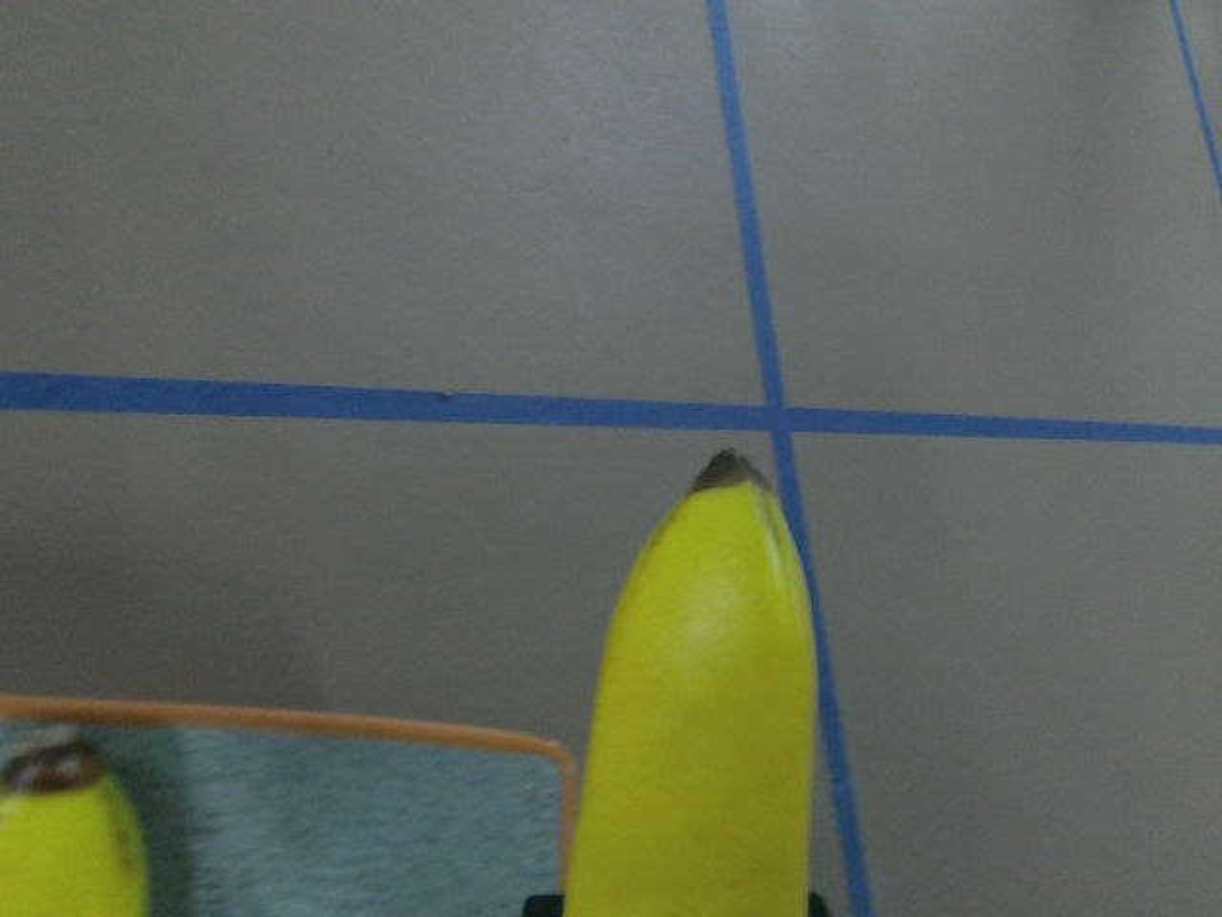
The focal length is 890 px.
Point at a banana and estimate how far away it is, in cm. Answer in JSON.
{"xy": [673, 725], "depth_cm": 13.4}
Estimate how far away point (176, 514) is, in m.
0.25
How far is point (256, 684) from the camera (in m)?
0.25
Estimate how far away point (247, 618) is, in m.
0.25
